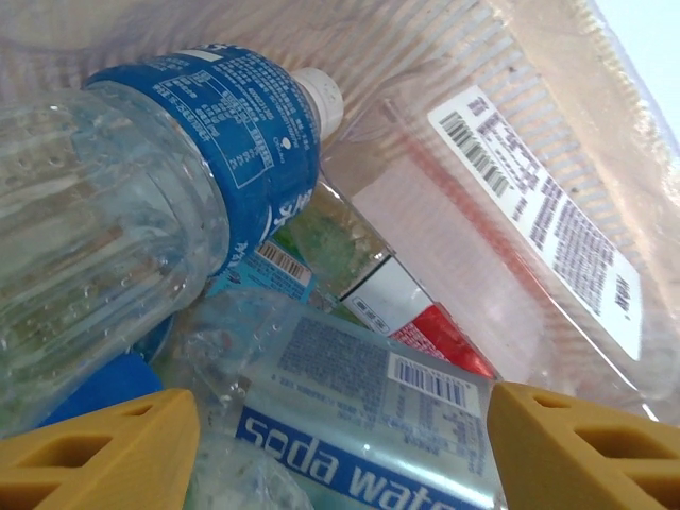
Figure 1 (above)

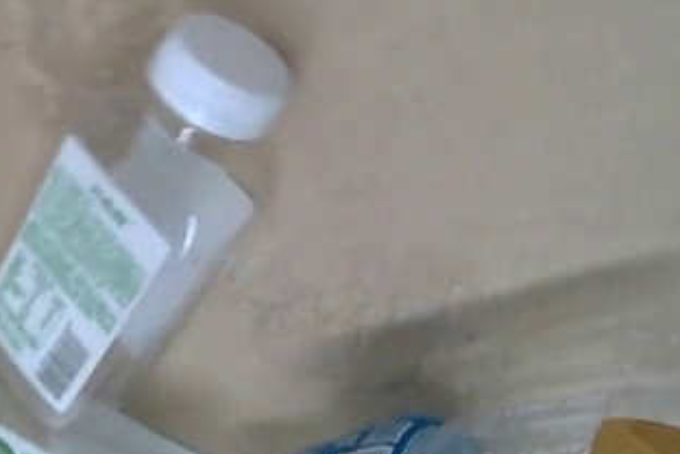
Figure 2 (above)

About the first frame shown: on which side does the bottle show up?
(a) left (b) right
a
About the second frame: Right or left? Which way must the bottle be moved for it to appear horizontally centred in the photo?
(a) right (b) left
a
